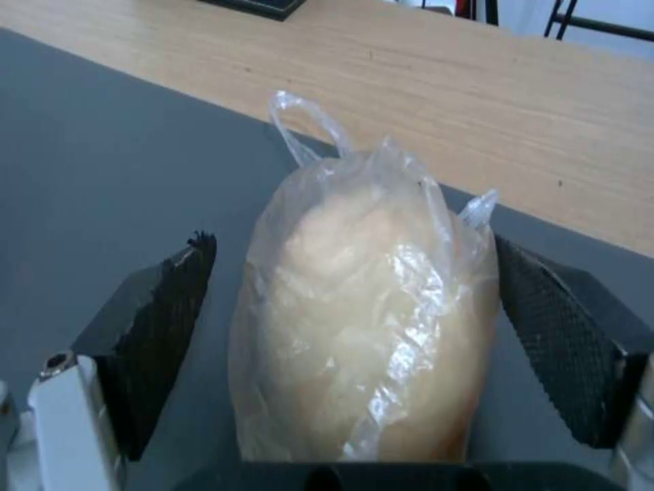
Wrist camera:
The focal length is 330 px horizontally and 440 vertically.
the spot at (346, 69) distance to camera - 29cm.
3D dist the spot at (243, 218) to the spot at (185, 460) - 9cm.
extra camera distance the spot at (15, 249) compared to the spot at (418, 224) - 6cm.
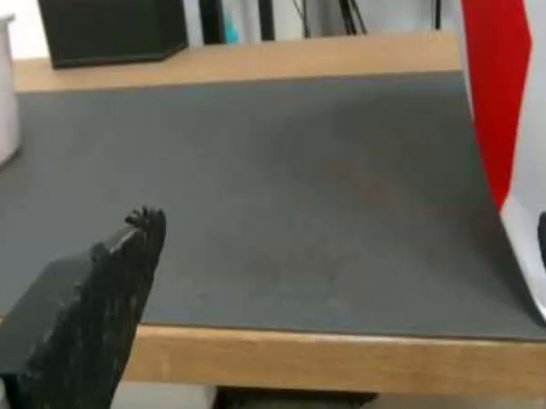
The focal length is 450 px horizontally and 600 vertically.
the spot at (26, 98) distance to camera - 67cm.
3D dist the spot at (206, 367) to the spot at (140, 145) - 27cm.
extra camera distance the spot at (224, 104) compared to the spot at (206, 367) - 30cm.
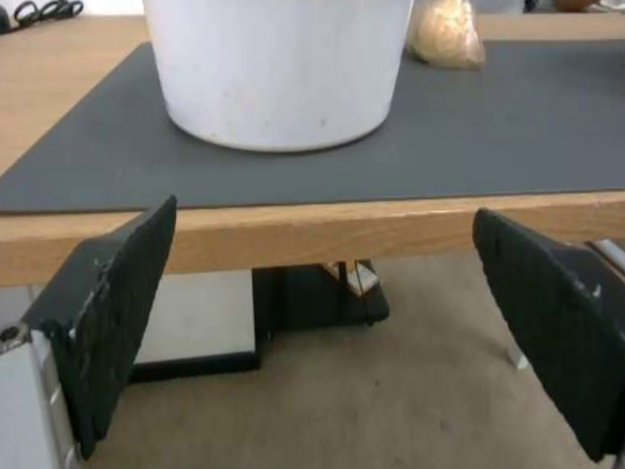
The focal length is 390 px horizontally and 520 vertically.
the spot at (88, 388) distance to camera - 8cm.
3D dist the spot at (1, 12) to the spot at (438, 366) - 124cm.
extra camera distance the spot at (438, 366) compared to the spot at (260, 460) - 25cm.
